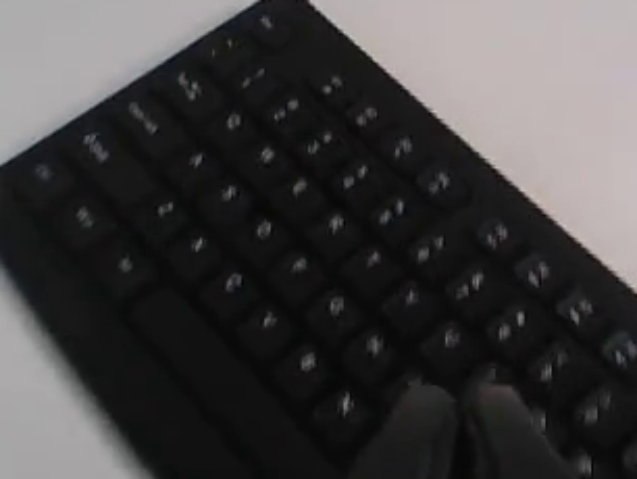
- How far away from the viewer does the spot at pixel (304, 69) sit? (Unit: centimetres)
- 37.0 centimetres
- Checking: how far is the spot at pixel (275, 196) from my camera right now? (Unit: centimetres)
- 34.3 centimetres
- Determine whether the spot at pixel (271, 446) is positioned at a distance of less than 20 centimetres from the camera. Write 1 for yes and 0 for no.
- 0
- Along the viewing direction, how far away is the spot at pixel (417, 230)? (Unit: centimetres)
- 33.2 centimetres
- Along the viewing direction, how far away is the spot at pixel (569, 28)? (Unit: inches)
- 15.2 inches
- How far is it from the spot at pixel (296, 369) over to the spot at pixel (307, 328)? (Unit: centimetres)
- 1.4 centimetres
